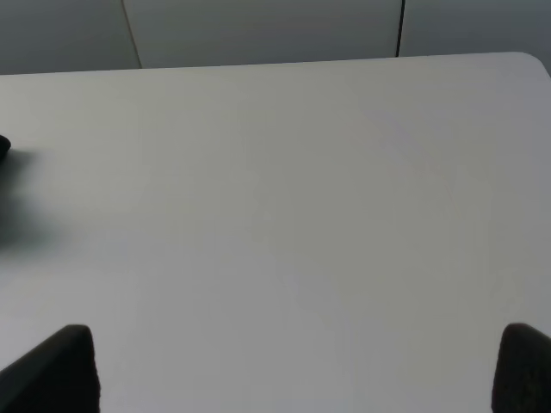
**Question:** Quick one: depth of the spot at (289, 244)?
A. 29.3 inches
B. 11.7 inches
C. 18.5 inches
**Answer:** C

**Question:** Report the depth value at the spot at (405, 206).
A. 13.6 inches
B. 19.4 inches
**Answer:** B

**Question:** Report the depth value at the spot at (255, 148).
A. 14.3 inches
B. 21.9 inches
**Answer:** B

**Question:** Range to the spot at (297, 261)?
A. 9.4 inches
B. 18.0 inches
C. 34.6 inches
**Answer:** B

